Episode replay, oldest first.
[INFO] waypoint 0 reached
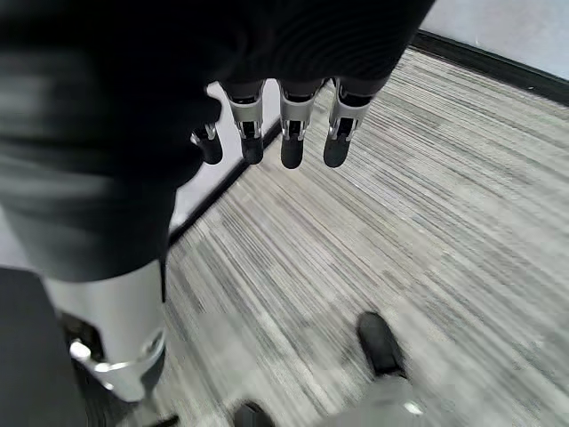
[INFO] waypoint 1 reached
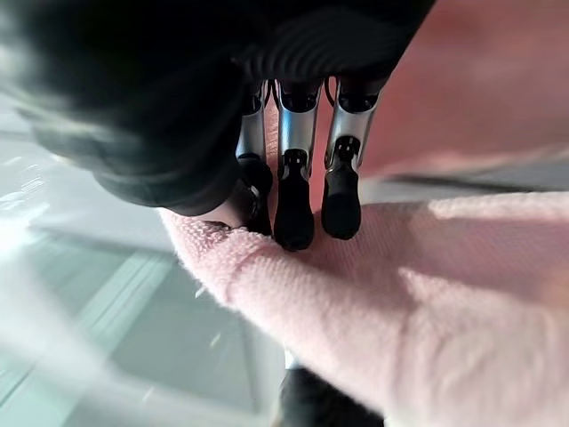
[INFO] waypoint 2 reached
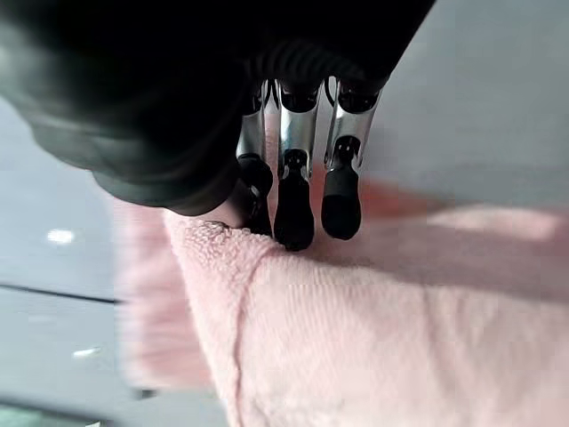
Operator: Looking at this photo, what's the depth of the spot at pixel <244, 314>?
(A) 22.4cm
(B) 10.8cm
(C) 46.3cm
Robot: B
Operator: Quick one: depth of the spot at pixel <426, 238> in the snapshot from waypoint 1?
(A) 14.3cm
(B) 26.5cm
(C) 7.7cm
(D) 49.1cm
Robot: A
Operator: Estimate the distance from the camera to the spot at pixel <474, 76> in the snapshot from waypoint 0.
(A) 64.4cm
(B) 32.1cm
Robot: A
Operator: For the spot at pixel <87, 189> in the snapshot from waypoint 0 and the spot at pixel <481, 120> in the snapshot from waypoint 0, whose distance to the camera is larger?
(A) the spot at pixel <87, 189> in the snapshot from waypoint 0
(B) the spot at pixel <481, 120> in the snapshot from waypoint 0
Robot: B
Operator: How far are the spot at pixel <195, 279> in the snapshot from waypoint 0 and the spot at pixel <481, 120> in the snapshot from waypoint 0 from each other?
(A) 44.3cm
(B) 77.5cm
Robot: B
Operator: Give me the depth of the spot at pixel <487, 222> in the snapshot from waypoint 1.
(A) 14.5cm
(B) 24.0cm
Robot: A
